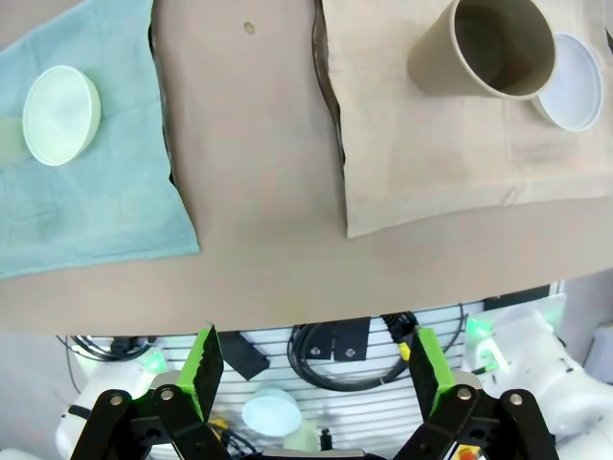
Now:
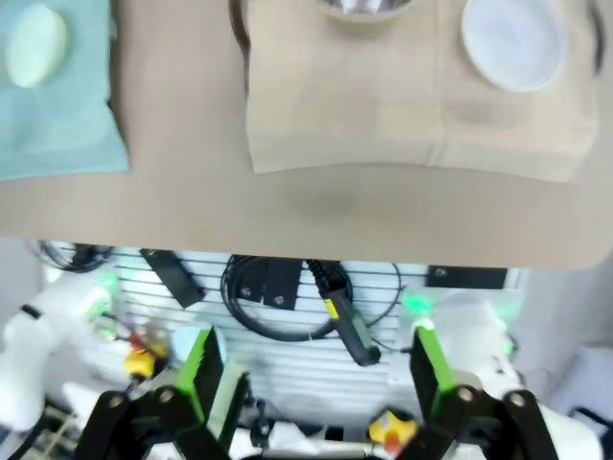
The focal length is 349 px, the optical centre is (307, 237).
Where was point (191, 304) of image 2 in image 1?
[255, 374]
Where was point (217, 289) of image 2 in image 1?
[283, 354]
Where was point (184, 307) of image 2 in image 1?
[247, 378]
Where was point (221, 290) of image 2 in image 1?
[288, 354]
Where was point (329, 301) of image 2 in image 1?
[403, 344]
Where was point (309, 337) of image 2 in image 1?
[381, 382]
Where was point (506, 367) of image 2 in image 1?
[573, 365]
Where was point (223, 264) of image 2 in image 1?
[289, 328]
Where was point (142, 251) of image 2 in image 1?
hidden
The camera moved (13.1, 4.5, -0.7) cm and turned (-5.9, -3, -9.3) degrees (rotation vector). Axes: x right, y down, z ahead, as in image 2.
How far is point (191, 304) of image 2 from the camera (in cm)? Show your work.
Match in image 1: (255, 374)
Lens distortion: too large to triangulate
Depth by eye ≈ 65.6 cm
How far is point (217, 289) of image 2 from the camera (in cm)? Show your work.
Match in image 1: (283, 354)
Lens distortion: small
Corrected for the turn = (283, 354) rotated by (5.9, 3, 9.3) degrees = (287, 311)
Shift in x = 287 - 217 = 70 px
Pixels from centre = 287 - 307 = -20 px
Depth = (focal length * move right - pixels from centre * move ahead) / shift = (349 * 13.1 - (-20) * (-0.7)) / 70 = (4571.9 - 14) / 70 = 4557.9 / 70 = 65.1 cm
